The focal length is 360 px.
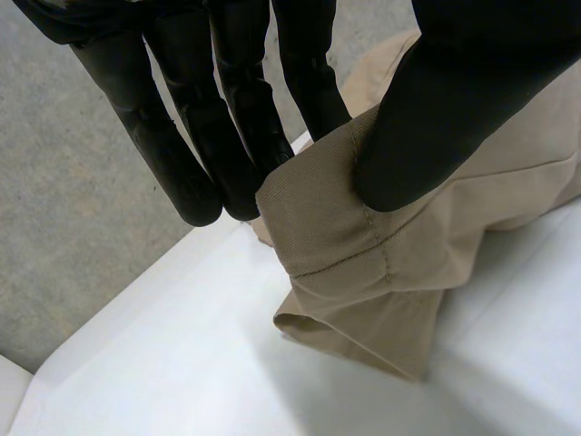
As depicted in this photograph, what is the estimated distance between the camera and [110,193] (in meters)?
0.60

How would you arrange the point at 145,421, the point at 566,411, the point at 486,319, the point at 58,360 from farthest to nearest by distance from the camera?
the point at 58,360 → the point at 145,421 → the point at 486,319 → the point at 566,411

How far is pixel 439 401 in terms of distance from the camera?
0.17 metres

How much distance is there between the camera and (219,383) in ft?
0.90

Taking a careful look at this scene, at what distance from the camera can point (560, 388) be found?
0.15 meters

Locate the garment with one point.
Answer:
(363, 263)

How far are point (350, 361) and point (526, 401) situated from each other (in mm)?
93

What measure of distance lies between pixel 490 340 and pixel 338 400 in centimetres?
8.8

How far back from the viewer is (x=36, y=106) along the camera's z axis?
0.53 metres

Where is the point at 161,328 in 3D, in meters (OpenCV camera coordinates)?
(-0.152, 0.125, 0.414)

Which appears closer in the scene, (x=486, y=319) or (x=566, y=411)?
(x=566, y=411)

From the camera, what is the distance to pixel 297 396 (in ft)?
0.72

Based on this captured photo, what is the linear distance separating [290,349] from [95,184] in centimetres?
48.6

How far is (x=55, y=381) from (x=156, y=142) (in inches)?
21.23

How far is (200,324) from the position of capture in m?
0.36

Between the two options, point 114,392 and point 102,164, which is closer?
point 114,392

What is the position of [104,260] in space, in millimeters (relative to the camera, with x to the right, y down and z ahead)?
(-324, 68, 616)

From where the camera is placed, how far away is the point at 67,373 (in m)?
0.49
